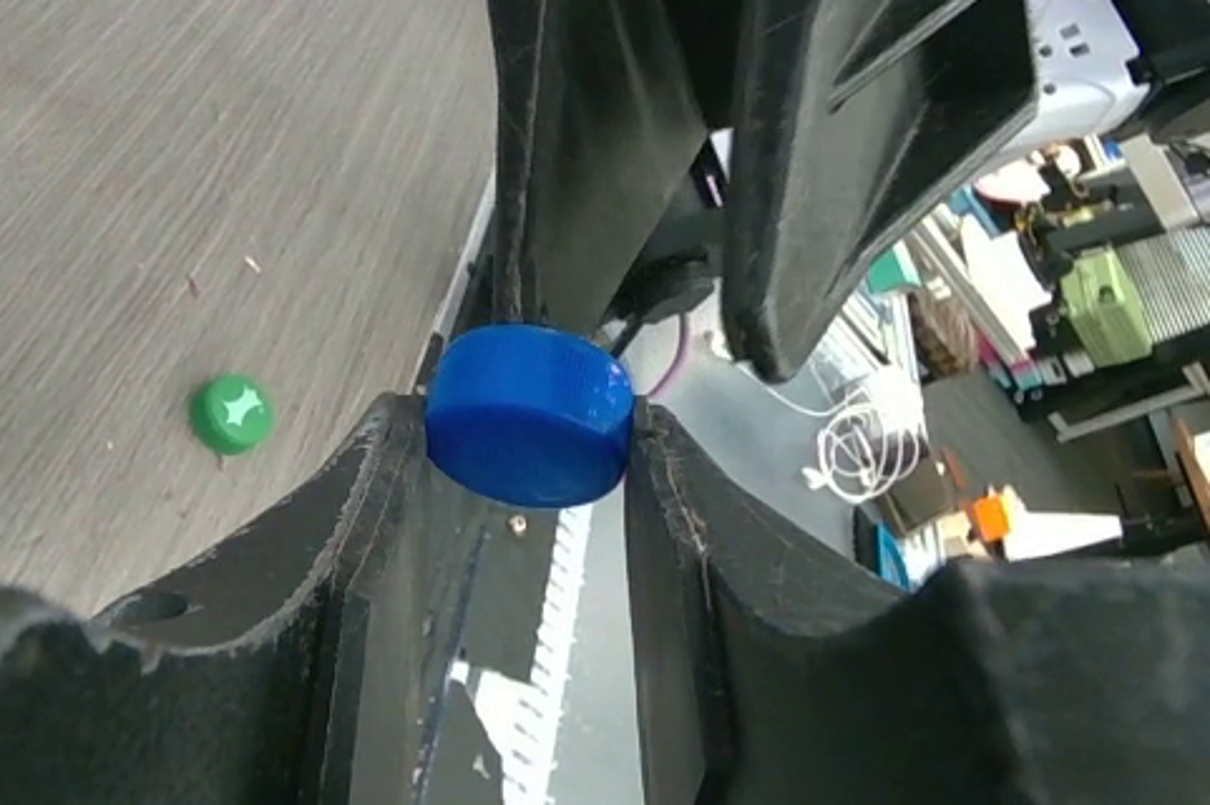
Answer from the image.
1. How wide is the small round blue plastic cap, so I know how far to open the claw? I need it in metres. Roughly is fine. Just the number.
0.03
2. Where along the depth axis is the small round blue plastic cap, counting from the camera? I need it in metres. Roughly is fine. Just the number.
0.13
